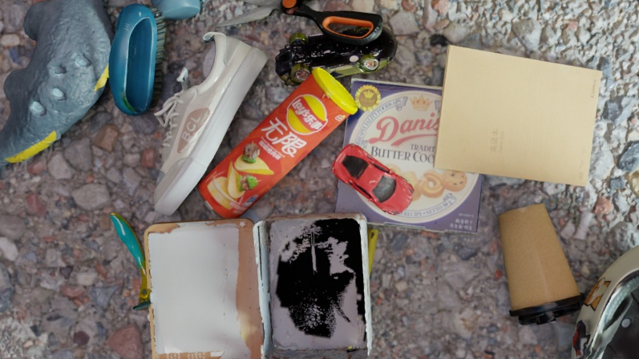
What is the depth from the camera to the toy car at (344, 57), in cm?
93.3
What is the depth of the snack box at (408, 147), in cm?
93.1
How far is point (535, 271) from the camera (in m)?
0.86
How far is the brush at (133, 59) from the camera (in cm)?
91.6
